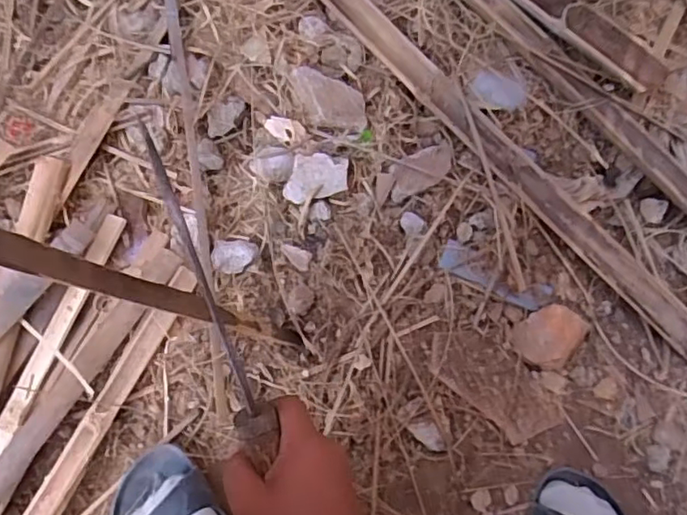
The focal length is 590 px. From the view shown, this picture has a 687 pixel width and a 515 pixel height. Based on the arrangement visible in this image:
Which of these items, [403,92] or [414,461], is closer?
[414,461]

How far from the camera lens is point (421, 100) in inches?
28.75

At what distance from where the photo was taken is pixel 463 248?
697 mm

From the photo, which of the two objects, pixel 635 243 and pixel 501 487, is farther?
pixel 635 243

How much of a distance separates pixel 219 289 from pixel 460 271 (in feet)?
0.922

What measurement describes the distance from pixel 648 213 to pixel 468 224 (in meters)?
0.245

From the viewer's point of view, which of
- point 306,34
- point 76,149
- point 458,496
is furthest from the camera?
point 306,34

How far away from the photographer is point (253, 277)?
27.28 inches

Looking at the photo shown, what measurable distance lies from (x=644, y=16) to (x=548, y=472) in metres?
0.594

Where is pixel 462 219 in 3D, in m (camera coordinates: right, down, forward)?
(0.146, -0.046, 0.712)

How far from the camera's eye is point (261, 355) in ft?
2.175

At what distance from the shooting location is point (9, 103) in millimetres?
752

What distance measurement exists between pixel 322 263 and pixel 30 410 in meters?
0.349

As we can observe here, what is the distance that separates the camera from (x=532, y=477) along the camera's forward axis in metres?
0.632

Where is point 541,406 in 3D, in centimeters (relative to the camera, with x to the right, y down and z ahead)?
(22.1, 16.7, 65.2)

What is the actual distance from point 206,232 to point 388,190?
22.0cm

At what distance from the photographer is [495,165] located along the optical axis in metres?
0.704

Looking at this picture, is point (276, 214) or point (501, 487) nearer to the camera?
point (501, 487)

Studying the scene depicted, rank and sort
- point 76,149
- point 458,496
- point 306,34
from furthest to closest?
1. point 306,34
2. point 76,149
3. point 458,496

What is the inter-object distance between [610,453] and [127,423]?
1.734 feet

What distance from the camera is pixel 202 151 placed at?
737 mm

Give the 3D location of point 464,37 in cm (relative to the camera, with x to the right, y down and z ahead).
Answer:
(15.7, -28.6, 76.0)

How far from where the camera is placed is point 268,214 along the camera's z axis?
2.297 ft
